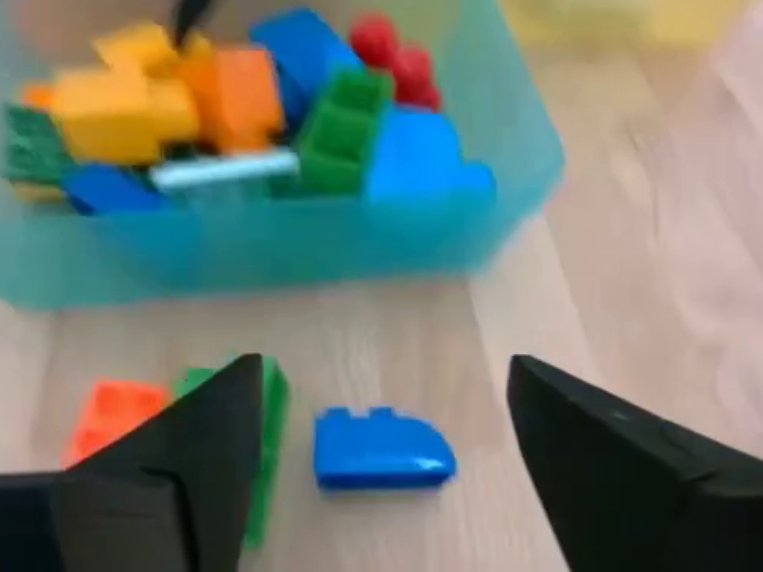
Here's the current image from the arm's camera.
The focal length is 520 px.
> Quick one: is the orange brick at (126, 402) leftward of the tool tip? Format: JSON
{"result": true}
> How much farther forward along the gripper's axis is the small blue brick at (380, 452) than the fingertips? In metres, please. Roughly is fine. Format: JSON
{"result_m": 0.04}
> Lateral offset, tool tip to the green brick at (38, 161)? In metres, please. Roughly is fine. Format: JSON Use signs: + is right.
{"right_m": -0.15}
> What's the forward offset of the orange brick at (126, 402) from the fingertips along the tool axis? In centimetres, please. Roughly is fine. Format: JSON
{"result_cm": 7}
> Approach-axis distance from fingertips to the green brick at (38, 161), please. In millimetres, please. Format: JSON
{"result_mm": 137}
